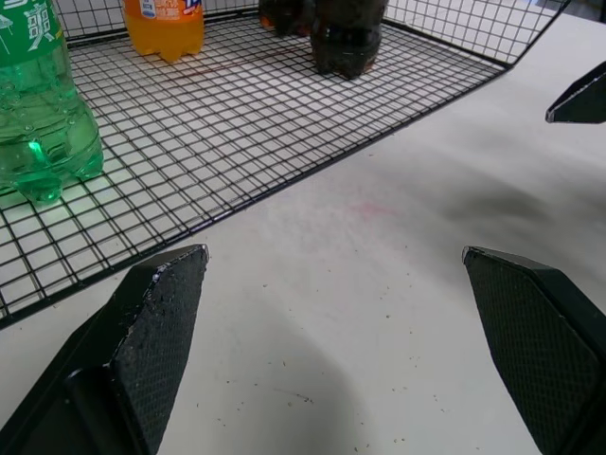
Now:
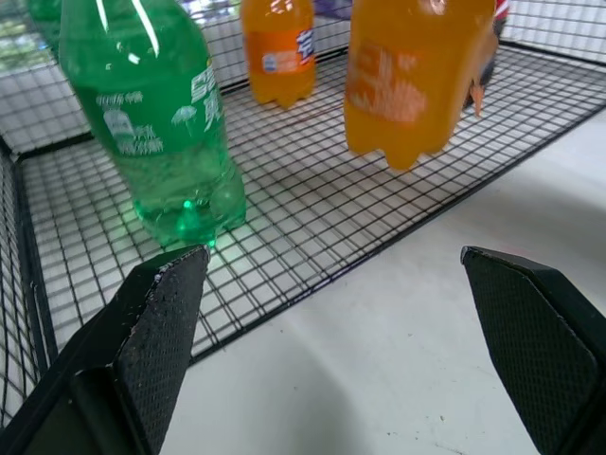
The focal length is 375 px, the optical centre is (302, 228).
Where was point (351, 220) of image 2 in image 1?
[222, 176]
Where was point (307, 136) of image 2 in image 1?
[189, 92]
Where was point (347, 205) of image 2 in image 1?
[221, 161]
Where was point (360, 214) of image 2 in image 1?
[232, 170]
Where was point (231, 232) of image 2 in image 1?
[84, 184]
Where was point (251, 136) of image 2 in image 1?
[125, 87]
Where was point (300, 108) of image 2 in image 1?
[187, 64]
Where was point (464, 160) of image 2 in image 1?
[344, 125]
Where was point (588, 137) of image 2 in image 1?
[456, 114]
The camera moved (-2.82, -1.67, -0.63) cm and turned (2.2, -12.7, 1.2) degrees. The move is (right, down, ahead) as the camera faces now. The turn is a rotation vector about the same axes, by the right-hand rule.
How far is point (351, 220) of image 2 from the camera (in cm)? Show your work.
Same point in image 1: (222, 176)
Lens distortion: small
Corrected for the turn = (222, 176) rotated by (-2.2, 12.7, -1.2) degrees = (306, 192)
Parallax in x = 306 − 351 = -45 px
Pixels from centre = 306 − 302 = 4 px
Depth = (focal length × move right − pixels from centre × move ahead) / parallax = (375 × (-2.82) − 4 × (-0.63)) / (-45) = (-1057.5 − (-2.52)) / (-45) = -1054.98 / (-45) = 23.4 cm
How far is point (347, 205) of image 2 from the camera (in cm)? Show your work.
Same point in image 1: (221, 161)
Lens distortion: small
Corrected for the turn = (221, 161) rotated by (-2.2, 12.7, -1.2) degrees = (304, 178)
Parallax in x = 304 − 347 = -43 px
Pixels from centre = 304 − 302 = 2 px
Depth = (focal length × move right − pixels from centre × move ahead) / parallax = (375 × (-2.82) − 2 × (-0.63)) / (-43) = (-1057.5 − (-1.26)) / (-43) = -1056.24 / (-43) = 24.6 cm
